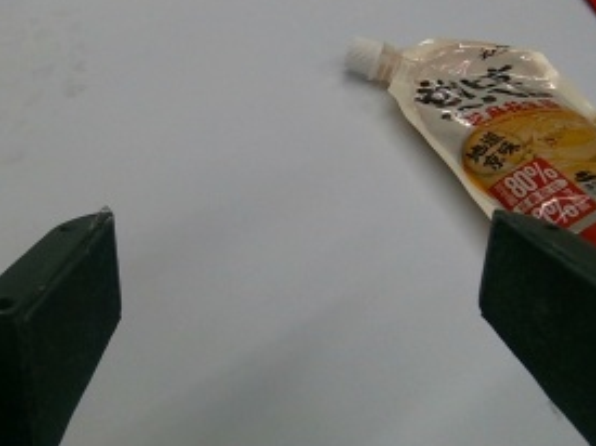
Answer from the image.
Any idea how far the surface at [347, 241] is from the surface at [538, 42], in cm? 19 cm
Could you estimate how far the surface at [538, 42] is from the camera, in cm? 28 cm
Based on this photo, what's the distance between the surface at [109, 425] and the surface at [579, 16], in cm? 34 cm
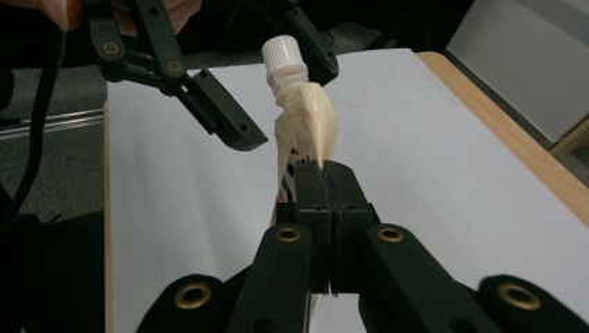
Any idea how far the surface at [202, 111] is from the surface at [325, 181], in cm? 7 cm
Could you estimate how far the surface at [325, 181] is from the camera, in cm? 9 cm
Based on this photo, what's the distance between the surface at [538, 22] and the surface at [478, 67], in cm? 29 cm
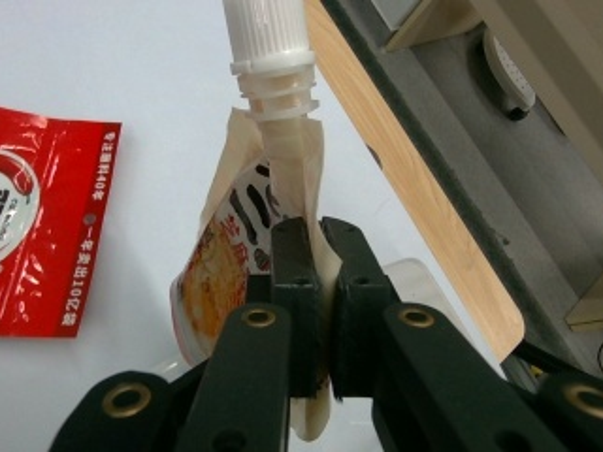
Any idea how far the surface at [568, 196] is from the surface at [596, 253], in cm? 24 cm
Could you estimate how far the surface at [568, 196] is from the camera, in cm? 169 cm
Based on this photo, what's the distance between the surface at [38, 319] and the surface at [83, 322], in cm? 3 cm
